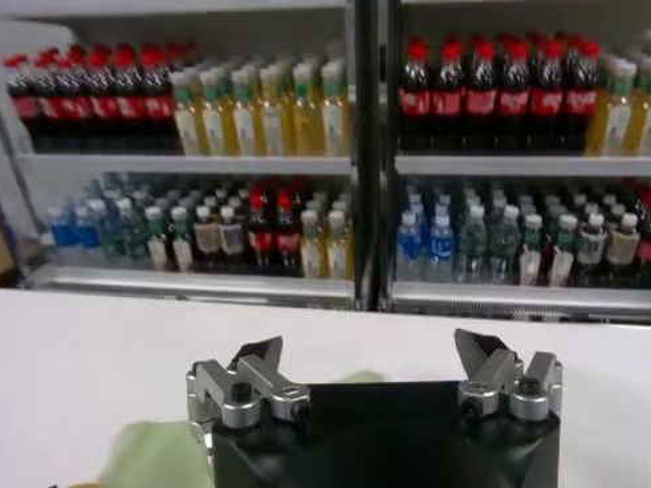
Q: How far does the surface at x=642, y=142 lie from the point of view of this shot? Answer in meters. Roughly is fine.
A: 0.91 meters
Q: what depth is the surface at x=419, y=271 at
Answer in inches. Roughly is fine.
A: 44 inches
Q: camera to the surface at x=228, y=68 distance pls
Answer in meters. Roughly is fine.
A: 1.11 meters
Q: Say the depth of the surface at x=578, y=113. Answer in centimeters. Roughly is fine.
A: 92 centimeters
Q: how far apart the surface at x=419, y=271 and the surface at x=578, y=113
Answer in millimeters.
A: 514 millimeters
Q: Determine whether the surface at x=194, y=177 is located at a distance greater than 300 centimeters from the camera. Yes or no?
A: no
